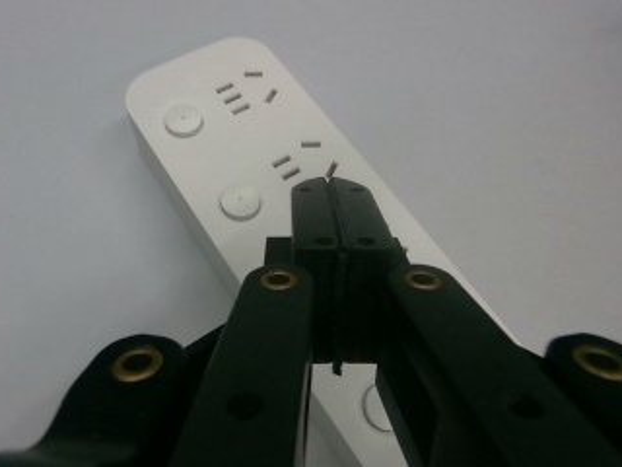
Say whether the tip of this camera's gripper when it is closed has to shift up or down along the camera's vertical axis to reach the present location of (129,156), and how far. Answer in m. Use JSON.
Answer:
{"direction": "up", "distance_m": 0.038}

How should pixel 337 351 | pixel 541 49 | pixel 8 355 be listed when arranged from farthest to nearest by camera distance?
pixel 541 49
pixel 8 355
pixel 337 351

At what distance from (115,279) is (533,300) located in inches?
6.96

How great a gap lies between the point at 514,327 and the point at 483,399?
0.142 metres

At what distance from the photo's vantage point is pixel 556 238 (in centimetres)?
19.9

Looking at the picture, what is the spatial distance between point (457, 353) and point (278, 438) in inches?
1.13

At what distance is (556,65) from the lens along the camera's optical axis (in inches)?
9.77

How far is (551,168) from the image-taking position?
0.216 m

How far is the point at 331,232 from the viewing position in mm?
90

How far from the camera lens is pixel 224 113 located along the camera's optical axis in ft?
0.560

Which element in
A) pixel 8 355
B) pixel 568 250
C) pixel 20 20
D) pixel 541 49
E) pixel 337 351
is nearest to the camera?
pixel 337 351

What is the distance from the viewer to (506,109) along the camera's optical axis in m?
0.230

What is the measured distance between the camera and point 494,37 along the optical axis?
0.253 meters

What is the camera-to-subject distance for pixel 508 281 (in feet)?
0.614

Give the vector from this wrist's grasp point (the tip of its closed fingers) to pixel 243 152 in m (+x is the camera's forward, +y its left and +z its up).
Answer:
(0.052, 0.033, 0.033)

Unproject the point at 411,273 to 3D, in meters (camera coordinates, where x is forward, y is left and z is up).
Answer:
(0.080, -0.019, -0.007)

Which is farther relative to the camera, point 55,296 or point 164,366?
point 55,296

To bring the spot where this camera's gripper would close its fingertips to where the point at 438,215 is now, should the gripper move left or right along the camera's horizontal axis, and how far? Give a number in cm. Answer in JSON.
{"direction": "right", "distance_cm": 5.3}

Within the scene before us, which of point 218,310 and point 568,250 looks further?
point 568,250

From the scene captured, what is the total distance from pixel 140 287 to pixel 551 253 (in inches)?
7.13

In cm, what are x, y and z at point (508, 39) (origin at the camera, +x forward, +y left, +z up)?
(25.3, -11.7, 11.5)

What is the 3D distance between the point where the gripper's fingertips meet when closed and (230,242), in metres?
0.050

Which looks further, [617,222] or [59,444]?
[617,222]

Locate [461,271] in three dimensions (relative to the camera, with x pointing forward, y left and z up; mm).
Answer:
(187, -66, -17)

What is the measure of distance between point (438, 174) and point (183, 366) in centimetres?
17.4

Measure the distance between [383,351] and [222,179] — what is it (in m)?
0.099

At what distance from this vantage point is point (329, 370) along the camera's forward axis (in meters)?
0.134
